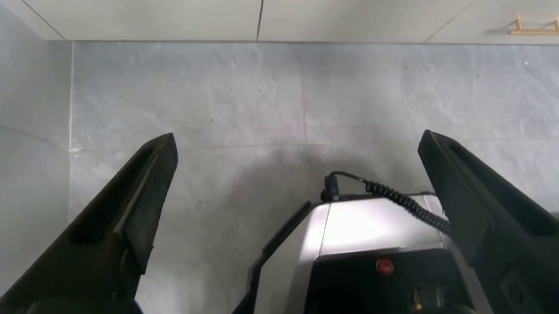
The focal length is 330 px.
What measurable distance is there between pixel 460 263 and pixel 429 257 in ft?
0.19

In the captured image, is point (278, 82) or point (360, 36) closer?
point (360, 36)

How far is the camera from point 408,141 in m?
0.84

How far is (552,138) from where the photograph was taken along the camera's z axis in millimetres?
912

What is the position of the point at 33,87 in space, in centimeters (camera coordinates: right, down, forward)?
(-45.6, -12.9, 58.8)

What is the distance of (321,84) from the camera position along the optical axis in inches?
32.54

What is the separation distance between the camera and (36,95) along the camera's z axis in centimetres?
59.8

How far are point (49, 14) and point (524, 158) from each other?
114.5cm

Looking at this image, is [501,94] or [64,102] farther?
[501,94]

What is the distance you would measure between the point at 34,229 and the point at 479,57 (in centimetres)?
112.9

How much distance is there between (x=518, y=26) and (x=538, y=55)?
34.2 centimetres

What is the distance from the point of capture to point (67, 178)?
0.69m

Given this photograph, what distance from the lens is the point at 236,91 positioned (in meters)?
0.79

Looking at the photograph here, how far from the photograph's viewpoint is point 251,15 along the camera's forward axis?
592 mm

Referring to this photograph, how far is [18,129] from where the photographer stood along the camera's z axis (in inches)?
21.47

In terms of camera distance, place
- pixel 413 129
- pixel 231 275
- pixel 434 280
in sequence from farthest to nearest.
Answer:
pixel 413 129 → pixel 231 275 → pixel 434 280

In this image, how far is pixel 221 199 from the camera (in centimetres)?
74.8

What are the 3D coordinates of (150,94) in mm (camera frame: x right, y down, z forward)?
(-304, -146, 759)

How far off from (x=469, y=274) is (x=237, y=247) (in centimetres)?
46.2

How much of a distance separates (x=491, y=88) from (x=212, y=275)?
0.89m

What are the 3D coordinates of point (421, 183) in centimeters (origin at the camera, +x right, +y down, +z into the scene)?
(36.3, 6.9, 83.2)

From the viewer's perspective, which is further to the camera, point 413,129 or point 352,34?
point 413,129

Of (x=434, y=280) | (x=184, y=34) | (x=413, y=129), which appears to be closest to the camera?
(x=434, y=280)
